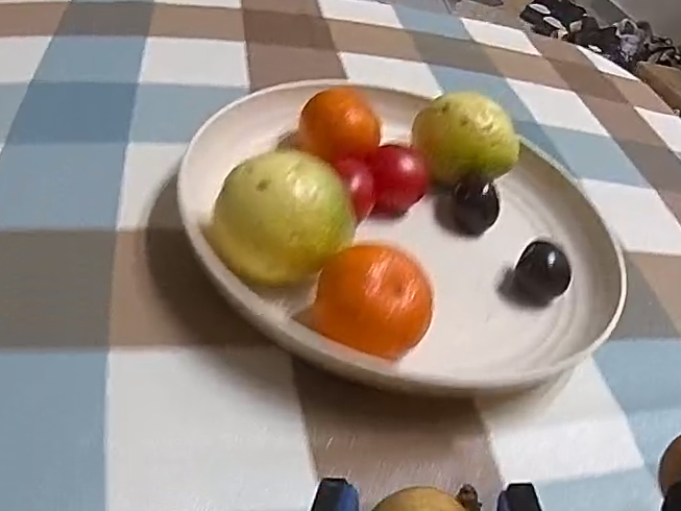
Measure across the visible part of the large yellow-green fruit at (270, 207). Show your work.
Real size ≈ 4.6 cm
Opposite edges: (235, 168), (322, 264)
Size in the image = √((322 - 235)² + (264 - 168)²) = 130 px
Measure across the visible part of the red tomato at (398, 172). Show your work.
Real size ≈ 3.1 cm
Opposite edges: (395, 144), (404, 210)
Size in the image = √((404 - 395)² + (210 - 144)²) = 67 px
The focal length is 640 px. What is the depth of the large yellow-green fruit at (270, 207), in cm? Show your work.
Distance from the camera = focal length · real size / size in the image = 640 · 4.6 / 130 = 22.6 cm
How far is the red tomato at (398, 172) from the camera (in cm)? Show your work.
Distance from the camera = focal length · real size / size in the image = 640 · 3.1 / 67 = 29.6 cm
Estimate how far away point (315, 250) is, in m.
0.22
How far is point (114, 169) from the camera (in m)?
0.26
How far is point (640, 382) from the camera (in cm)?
27.4
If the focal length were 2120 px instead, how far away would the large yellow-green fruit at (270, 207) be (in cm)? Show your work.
Distance from the camera = focal length · real size / size in the image = 2120 · 4.6 / 130 = 75.0 cm
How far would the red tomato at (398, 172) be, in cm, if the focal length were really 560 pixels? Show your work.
Distance from the camera = focal length · real size / size in the image = 560 · 3.1 / 67 = 25.9 cm
